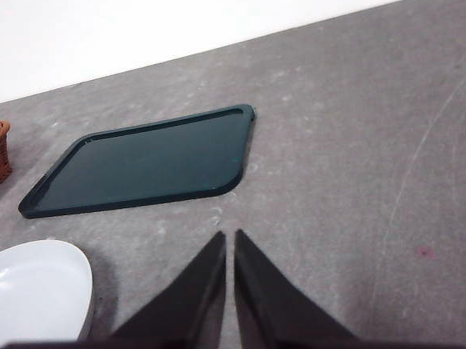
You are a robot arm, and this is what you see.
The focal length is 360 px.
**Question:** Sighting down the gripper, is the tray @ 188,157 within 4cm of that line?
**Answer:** no

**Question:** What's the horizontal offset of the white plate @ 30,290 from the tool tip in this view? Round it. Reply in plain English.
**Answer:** Lining my fingers up with the white plate @ 30,290 takes a sideways move of 16cm left.

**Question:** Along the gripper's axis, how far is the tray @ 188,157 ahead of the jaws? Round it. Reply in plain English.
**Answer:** The axial distance from the jaws to the tray @ 188,157 is 27cm.

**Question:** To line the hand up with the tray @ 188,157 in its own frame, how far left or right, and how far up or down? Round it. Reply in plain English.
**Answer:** To center the tray @ 188,157 on the tool axis, the gripper moves 4cm left and 7cm down.

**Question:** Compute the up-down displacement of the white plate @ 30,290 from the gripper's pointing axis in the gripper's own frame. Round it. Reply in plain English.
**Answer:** In the tool frame, the up-or-down offset from the tool line to the white plate @ 30,290 is 14cm down.

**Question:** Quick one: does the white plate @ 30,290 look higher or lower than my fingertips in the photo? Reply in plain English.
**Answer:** The white plate @ 30,290 is lower in the photo.

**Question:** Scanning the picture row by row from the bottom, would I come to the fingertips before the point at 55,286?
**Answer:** No.

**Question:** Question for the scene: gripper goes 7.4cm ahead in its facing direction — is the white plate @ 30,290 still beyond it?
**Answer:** yes

